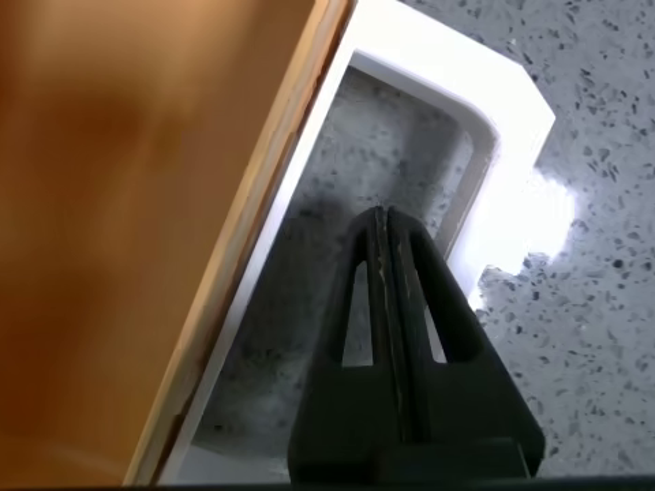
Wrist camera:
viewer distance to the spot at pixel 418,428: 3in
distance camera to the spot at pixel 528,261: 6in
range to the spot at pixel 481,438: 3in
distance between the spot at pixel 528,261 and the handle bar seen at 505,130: 2in
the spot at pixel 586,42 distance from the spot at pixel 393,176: 3in
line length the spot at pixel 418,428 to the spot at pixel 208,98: 4in
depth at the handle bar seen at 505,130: 5in
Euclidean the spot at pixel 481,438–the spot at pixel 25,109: 6in
